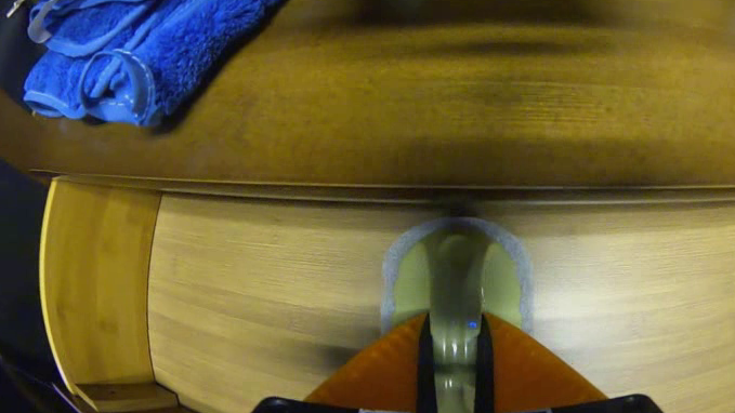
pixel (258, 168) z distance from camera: 0.095 m
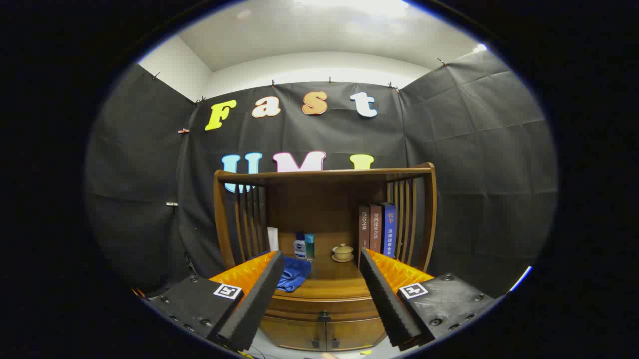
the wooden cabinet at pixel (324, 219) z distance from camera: 0.673 m
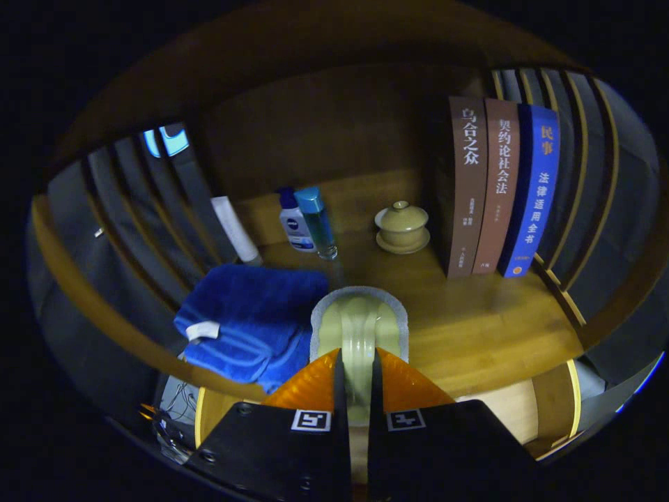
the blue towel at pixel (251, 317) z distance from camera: 0.233 m
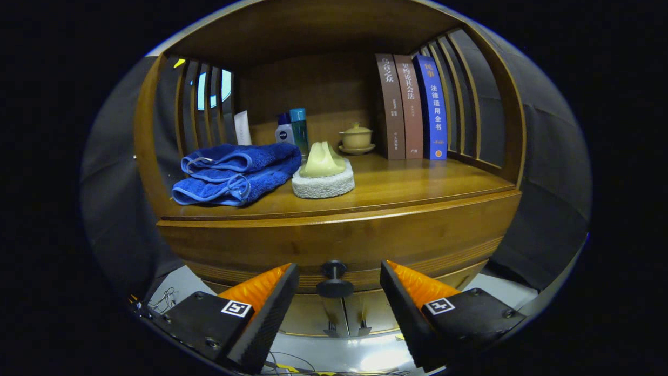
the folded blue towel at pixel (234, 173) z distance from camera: 0.205 m
